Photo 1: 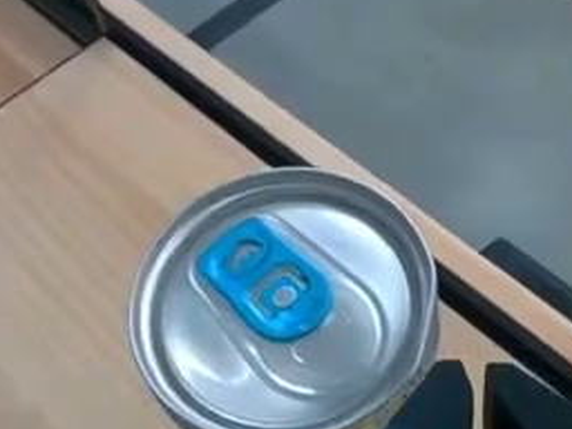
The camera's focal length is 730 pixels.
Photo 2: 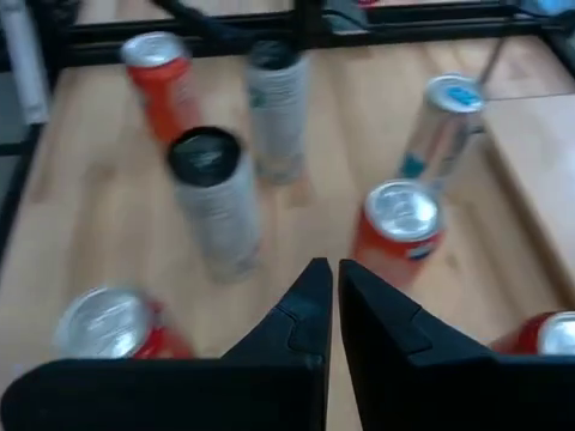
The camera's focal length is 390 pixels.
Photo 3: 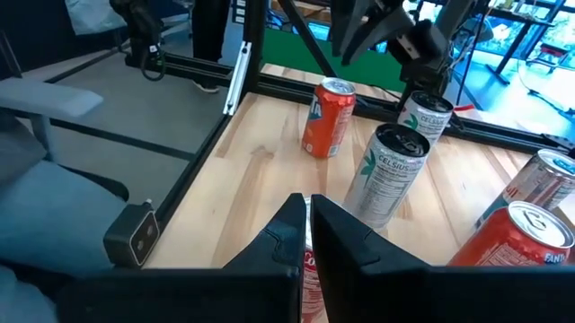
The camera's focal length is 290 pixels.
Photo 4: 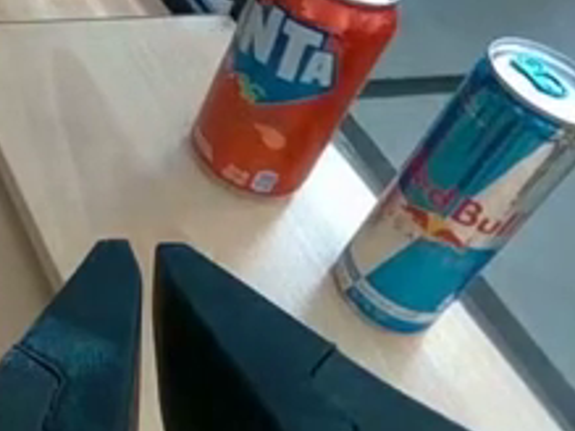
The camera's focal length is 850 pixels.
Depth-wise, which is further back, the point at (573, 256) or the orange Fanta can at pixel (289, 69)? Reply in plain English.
That's the point at (573, 256).

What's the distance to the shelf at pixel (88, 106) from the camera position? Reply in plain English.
Roughly 44.6 cm from the viewpoint.

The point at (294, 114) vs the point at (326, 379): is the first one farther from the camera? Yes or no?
Yes

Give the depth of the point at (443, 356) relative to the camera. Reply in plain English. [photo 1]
Roughly 24.7 cm from the viewpoint.

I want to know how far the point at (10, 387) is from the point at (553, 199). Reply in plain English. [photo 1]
Around 118.5 cm, point to point.

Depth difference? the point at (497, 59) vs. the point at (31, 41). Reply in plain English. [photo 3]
207.8 cm behind.

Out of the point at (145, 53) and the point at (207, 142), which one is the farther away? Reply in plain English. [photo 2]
Looks like the point at (145, 53).

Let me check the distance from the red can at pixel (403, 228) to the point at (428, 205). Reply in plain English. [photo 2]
Roughly 2.8 cm in a straight line.

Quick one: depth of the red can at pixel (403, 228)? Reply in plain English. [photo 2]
The red can at pixel (403, 228) sits about 27.1 cm away.

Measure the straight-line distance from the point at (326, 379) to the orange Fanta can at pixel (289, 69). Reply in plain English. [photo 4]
About 33.9 cm apart.

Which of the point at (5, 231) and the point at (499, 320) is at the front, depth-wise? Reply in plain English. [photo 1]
the point at (499, 320)

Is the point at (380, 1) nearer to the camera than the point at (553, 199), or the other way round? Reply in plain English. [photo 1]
The point at (553, 199) is in front.

